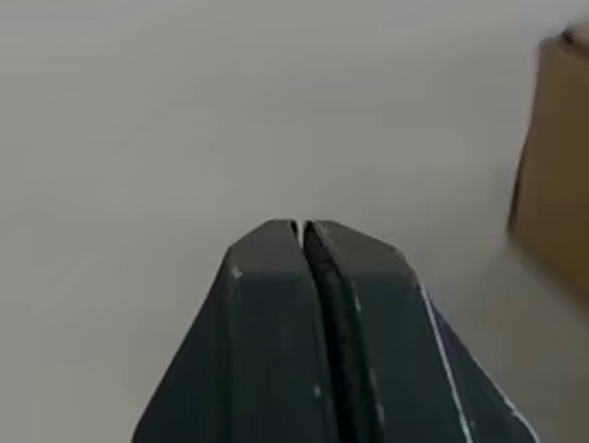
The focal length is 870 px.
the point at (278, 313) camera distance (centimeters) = 7.0
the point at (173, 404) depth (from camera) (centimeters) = 6.6
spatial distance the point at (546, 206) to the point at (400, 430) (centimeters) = 11.9
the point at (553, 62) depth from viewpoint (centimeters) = 15.3
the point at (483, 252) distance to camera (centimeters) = 18.2
